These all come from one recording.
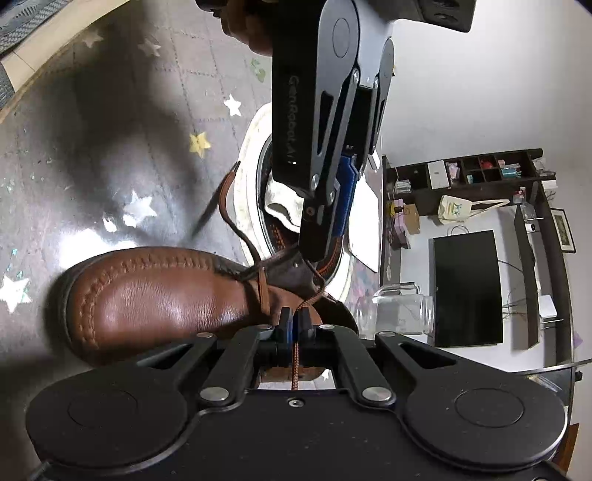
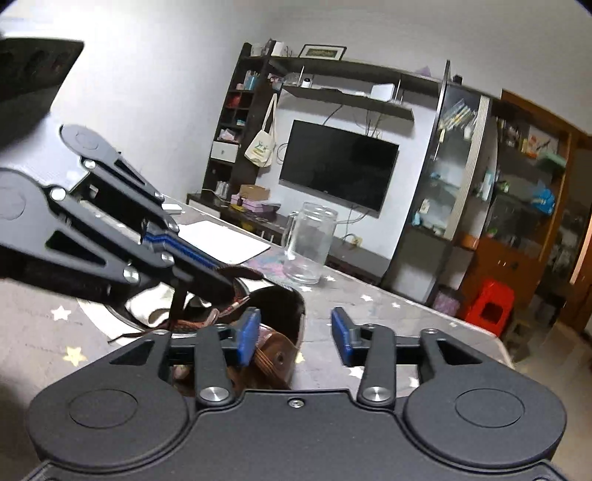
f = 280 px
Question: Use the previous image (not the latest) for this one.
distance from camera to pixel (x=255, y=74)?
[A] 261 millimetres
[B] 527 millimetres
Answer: A

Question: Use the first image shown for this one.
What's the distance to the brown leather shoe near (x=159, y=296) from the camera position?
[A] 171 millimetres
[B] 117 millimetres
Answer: B

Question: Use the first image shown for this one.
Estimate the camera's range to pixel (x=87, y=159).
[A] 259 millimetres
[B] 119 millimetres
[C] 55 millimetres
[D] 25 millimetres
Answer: B

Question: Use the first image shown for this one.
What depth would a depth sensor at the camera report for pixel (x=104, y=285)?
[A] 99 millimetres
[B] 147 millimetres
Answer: A

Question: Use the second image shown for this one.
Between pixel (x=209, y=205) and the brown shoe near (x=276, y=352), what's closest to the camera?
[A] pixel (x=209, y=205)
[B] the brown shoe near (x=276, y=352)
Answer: B

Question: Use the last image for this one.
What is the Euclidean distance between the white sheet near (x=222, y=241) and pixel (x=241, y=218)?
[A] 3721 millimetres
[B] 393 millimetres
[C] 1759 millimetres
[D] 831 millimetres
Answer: C

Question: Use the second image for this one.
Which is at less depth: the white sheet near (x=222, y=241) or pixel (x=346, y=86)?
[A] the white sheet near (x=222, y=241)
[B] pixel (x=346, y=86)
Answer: A

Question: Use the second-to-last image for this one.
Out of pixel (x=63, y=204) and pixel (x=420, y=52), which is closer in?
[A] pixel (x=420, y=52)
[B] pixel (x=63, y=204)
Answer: B

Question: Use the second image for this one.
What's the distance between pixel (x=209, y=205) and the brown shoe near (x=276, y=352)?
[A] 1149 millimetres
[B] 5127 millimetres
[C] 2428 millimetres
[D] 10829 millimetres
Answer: C

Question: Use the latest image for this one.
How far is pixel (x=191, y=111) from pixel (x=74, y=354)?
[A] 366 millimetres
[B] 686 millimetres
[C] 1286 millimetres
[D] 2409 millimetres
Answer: D

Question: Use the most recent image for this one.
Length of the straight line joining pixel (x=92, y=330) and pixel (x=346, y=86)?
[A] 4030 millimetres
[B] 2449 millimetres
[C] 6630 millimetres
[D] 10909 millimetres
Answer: B

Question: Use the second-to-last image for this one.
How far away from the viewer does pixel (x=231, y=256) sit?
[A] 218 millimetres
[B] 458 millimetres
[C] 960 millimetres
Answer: A

